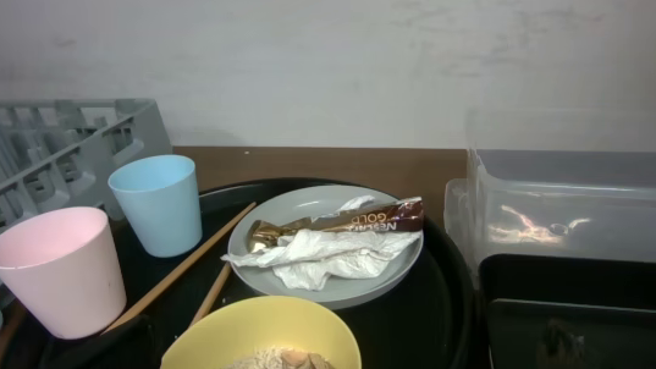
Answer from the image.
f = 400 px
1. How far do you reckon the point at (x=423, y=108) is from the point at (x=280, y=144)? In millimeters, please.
236 millimeters.
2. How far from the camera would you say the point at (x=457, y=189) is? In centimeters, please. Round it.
48 centimeters.
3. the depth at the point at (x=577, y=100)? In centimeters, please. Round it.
55 centimeters.
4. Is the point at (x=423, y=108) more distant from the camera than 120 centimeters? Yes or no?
No.
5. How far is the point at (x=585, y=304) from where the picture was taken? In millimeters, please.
309 millimeters.
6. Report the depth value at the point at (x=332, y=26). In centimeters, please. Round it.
56 centimeters.
